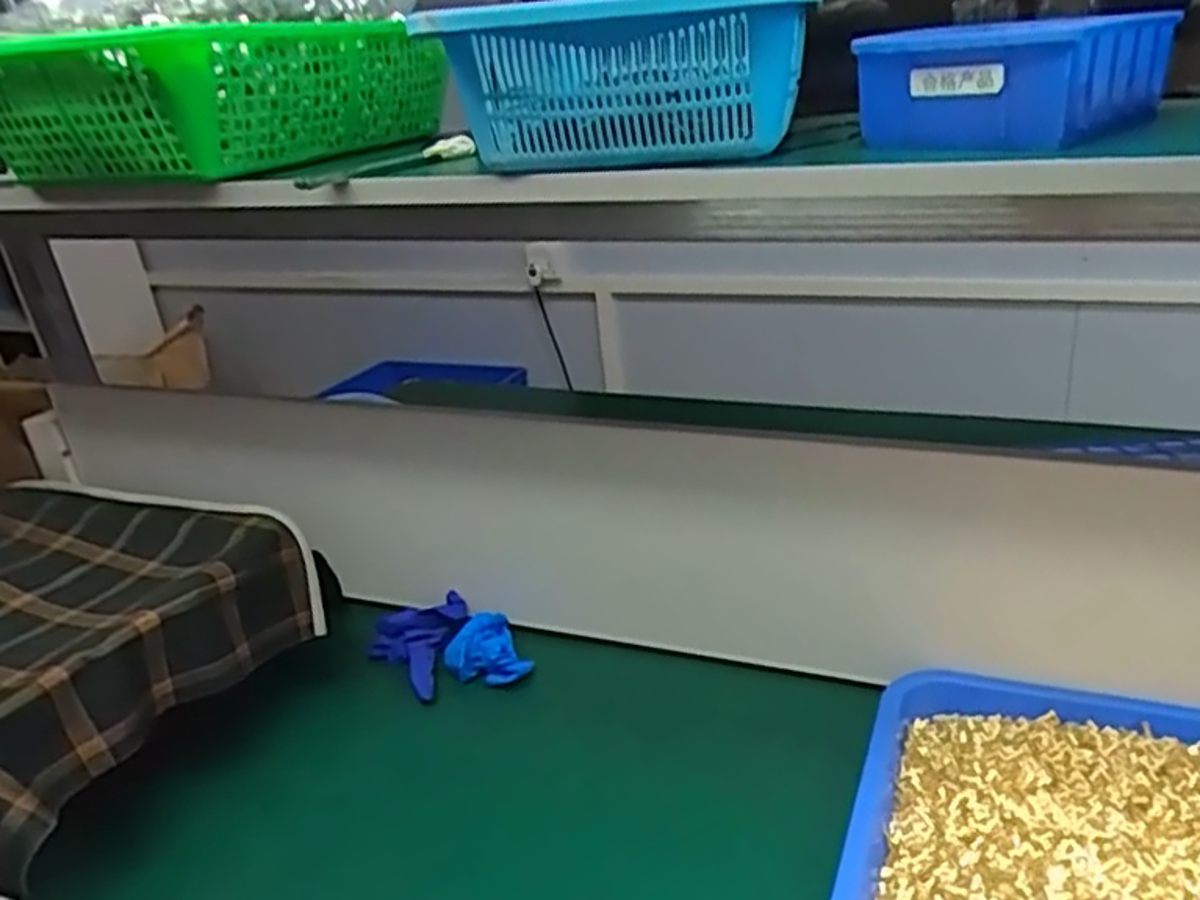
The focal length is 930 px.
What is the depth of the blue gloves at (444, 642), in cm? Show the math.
Opposite edges: (377, 660), (499, 613)
True size ≈ 12.3 cm
Apparent size = √((499 − 377)² + (660 − 613)²) = 131 px
Distance = focal length × true size ÷ apparent size = 930 × 12.3 ÷ 131 = 87.3 cm
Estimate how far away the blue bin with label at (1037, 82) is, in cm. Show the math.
Opposite edges: (857, 98), (1167, 77)
True size ≈ 18.8 cm
Apparent size = √((1167 − 857)² + (98 − 77)²) = 311 px
Distance = focal length × true size ÷ apparent size = 930 × 18.8 ÷ 311 = 56.2 cm
